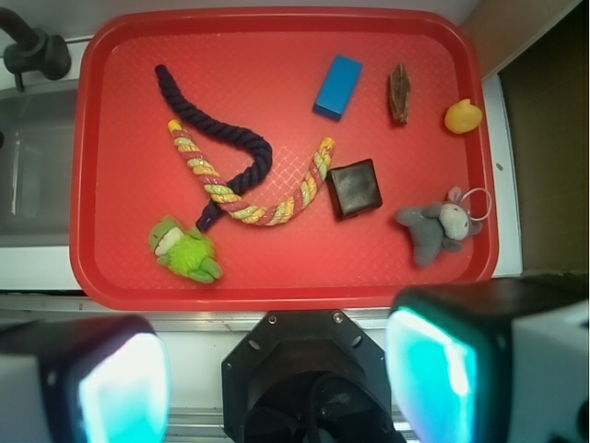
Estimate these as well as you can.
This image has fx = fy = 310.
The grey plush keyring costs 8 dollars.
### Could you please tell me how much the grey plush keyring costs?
8 dollars

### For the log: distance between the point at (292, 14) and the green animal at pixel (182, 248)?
9.9 inches

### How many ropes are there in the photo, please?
There are two ropes.

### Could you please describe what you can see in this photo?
A red tray holds a scattering of small items, including two ropes, a couple of blocks, a yellow toy and some soft toys. Part of a sink with a dark tap is visible on the left, and dark gripper parts with glowing cyan areas appear along the bottom.

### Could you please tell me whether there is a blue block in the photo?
Yes, there is a blue block.

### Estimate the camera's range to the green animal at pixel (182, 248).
10.0 inches

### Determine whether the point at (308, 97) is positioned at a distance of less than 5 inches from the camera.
no

